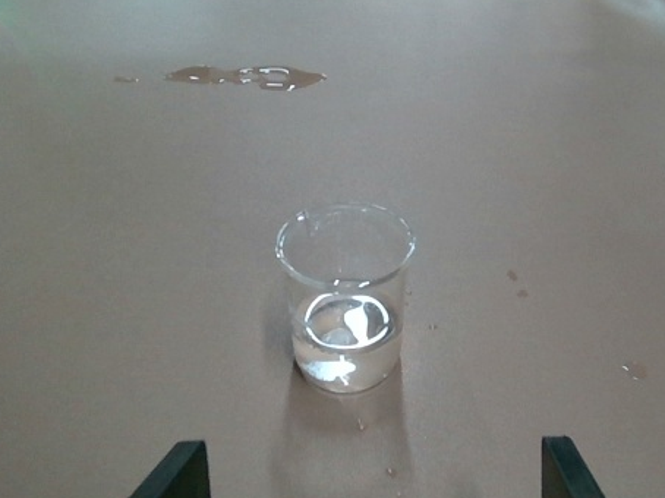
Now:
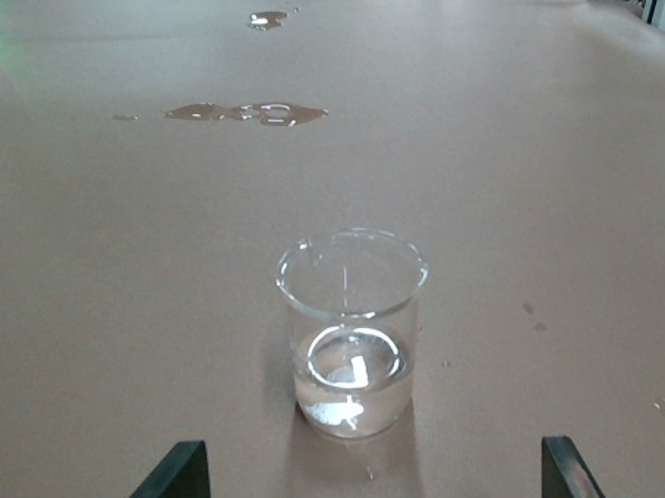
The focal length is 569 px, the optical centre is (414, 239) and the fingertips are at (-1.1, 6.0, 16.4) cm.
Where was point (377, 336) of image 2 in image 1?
[368, 301]
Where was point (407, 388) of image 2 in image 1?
[396, 348]
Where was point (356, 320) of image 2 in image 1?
[349, 288]
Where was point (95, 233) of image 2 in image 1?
[102, 197]
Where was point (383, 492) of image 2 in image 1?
[371, 441]
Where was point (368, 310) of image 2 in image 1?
[361, 278]
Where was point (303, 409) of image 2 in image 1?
[301, 366]
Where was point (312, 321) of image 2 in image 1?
[309, 288]
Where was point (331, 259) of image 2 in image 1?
[327, 230]
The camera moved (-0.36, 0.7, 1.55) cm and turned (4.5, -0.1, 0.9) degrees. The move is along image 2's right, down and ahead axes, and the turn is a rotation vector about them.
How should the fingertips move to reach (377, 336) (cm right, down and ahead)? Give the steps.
In image 1: (368, 301)
Lens distortion: small
Corrected for the turn = (368, 301) rotated by (-4.5, 0.1, -0.9) degrees = (370, 347)
Shift in y = 347 − 336 = 11 px
Pixels from centre = 347 − 239 = 108 px
Depth = (focal length × move down − pixels from centre × move ahead) / shift = (569 × 0.7 − 108 × 1.55) / 11 = (398.3 − 167.4) / 11 = 230.9 / 11 = 21.0 cm
Right of the camera = (x − centre x) × depth / focal length = (377 − 414) × 21.0 / 569 = -1.4 cm
Down from the camera = (y − centre y) × depth / focal length = (336 − 239) × 21.0 / 569 = 3.6 cm
From the fingertips = (right, down, depth) − fingertips = (-1.4, 3.6, 21.0) − (-1.1, 6.0, 16.4) = (-0.3, -2.4, 4.6) cm
Would the fingertips close on that exact spot? no
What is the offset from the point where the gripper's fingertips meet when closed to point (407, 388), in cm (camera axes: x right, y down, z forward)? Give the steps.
In image 1: (396, 348)
Lens distortion: small
Corrected for the turn = (396, 348) rotated by (-4.5, 0.1, -0.9) degrees = (399, 395)
Shift in x = 399 − 407 = -8 px, too small to triangulate
Depth ≈ 21.3 cm
Right of the camera = (x − centre x) × depth / focal length = (407 − 414) × 21.3 / 569 = -0.3 cm
Down from the camera = (y − centre y) × depth / focal length = (388 − 239) × 21.3 / 569 = 5.6 cm
From the fingertips = (right, down, depth) − fingertips = (-0.3, 5.6, 21.3) − (-1.1, 6.0, 16.4) = (0.8, -0.4, 4.9) cm
Would the fingertips close on that exact spot? no
